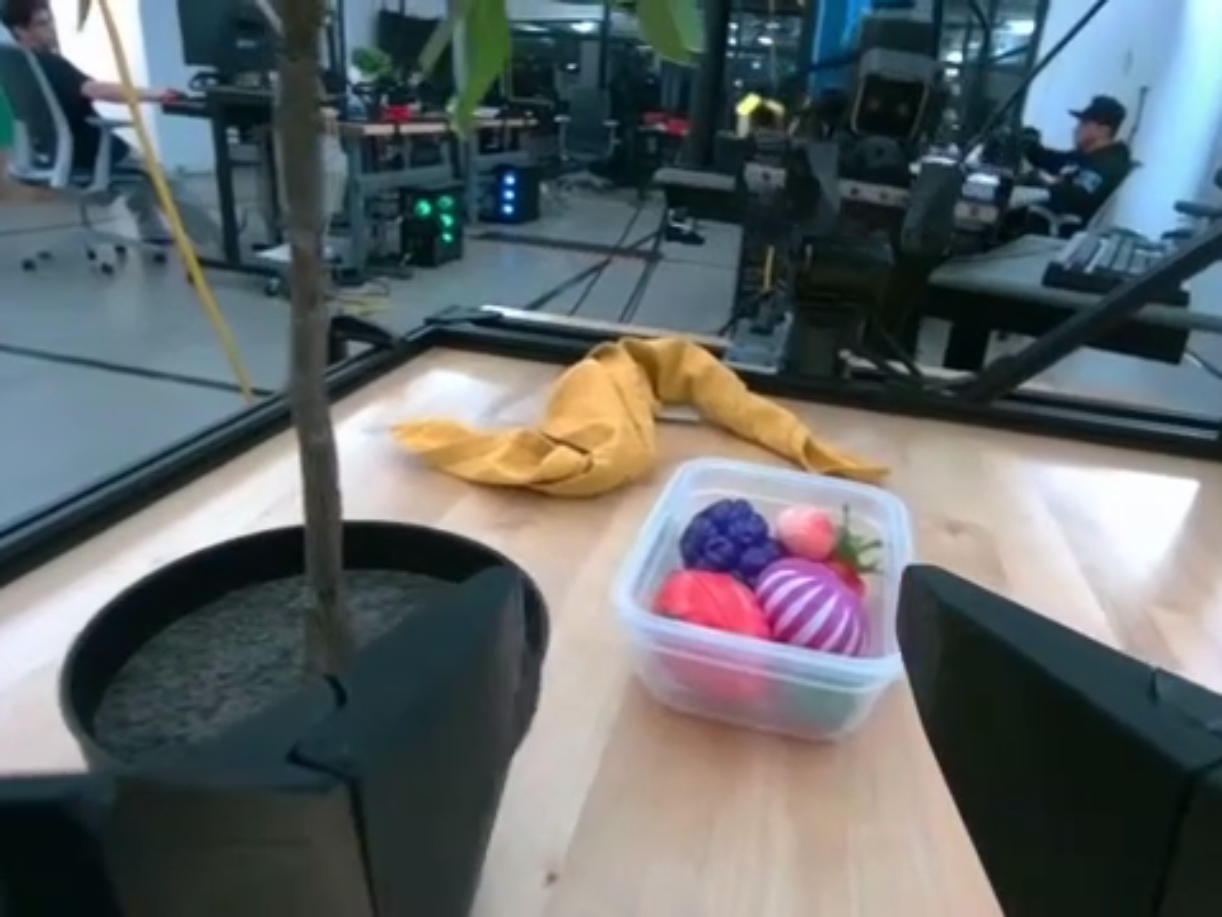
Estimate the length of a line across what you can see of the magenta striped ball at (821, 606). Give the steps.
True span ≈ 4.6 cm
Edge pixels: (757, 594), (864, 615)
Span in the image = √((864 − 757)² + (615 − 594)²) = 109 px
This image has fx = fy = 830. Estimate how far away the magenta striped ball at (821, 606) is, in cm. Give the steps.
Depth = focal length × true span / span in the image = 830 × 4.6 / 109 = 35.0 cm
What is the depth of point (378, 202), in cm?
357.6
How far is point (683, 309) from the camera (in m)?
2.824
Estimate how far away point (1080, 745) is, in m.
0.069
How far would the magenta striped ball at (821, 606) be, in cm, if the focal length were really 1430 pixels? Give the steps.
Depth = focal length × true span / span in the image = 1430 × 4.6 / 109 = 60.3 cm
